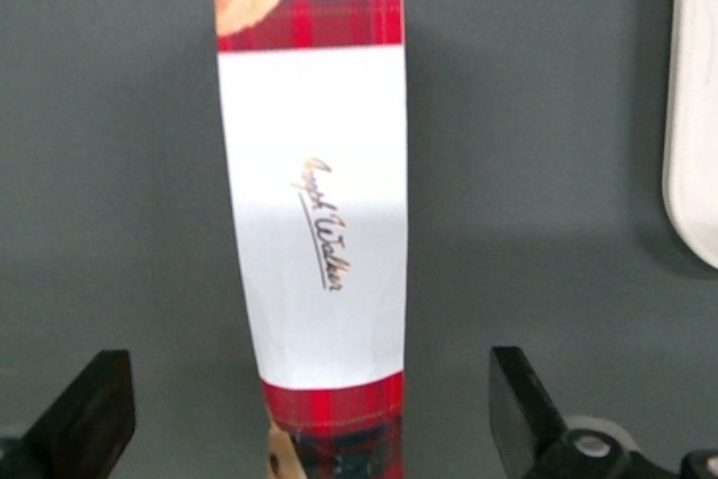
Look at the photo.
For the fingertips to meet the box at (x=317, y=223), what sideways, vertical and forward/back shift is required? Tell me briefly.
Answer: 0.5 centimeters to the right, 4.2 centimeters up and 2.4 centimeters back in the hand's frame.
